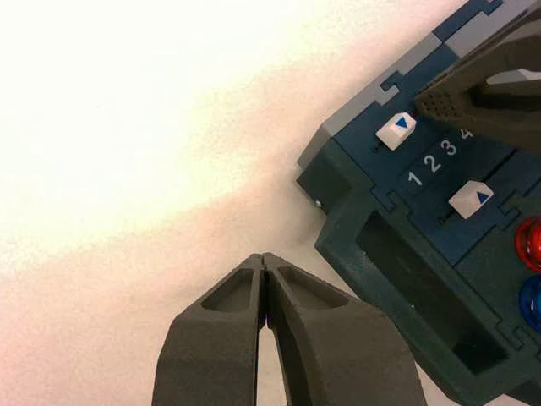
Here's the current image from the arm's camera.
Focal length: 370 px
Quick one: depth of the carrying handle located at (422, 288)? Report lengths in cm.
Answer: 22.9 cm
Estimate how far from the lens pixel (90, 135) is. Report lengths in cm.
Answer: 28.8 cm
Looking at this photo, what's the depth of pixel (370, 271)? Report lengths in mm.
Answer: 206 mm
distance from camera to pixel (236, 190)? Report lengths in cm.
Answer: 29.4 cm
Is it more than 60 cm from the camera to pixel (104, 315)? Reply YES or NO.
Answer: NO
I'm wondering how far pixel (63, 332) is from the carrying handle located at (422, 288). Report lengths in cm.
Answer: 25.1 cm
